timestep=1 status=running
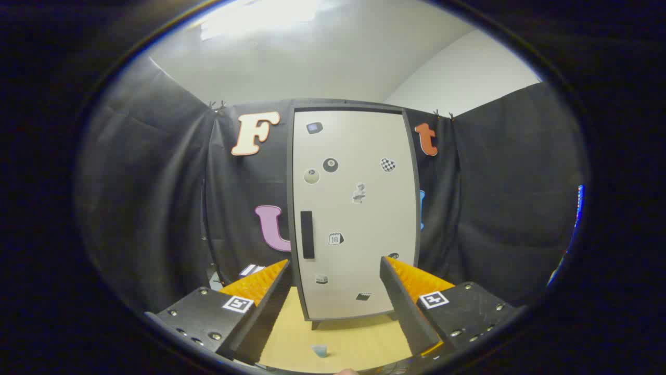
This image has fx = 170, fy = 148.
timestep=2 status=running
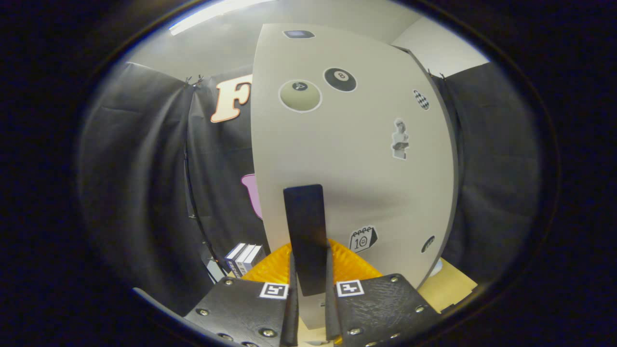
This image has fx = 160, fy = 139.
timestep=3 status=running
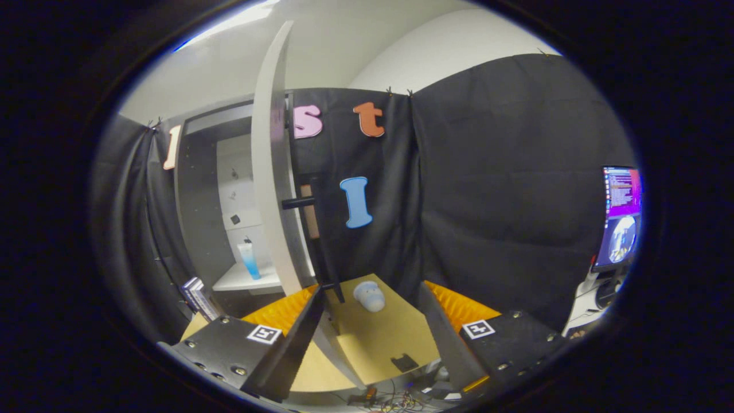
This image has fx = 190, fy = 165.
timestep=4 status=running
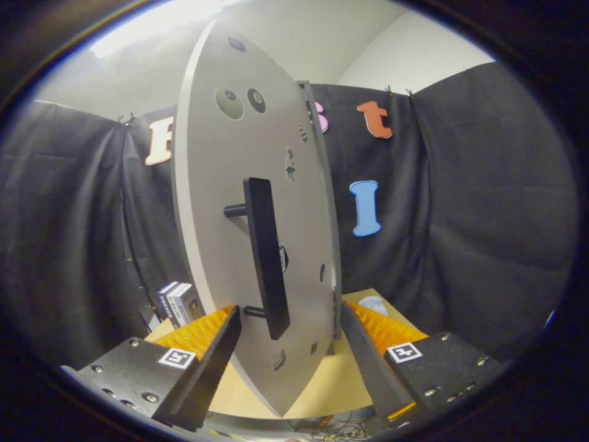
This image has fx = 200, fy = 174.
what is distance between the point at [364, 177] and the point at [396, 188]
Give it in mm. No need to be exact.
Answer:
Roughly 203 mm
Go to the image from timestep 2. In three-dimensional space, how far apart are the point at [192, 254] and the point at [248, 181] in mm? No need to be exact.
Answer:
Roughly 648 mm
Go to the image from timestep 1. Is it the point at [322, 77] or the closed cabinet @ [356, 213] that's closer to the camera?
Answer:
The closed cabinet @ [356, 213]
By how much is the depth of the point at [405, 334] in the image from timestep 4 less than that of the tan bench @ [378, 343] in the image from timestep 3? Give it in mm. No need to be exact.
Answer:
380 mm
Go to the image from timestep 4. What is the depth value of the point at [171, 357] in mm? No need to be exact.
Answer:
Roughly 57 mm
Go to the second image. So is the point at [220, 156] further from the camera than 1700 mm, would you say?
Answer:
Nope
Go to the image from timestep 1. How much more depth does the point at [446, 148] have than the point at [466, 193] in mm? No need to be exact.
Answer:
Roughly 146 mm
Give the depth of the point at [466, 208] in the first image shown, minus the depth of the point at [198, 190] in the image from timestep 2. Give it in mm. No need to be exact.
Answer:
200 mm
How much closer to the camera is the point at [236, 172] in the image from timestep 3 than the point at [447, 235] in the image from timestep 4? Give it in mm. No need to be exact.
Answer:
253 mm
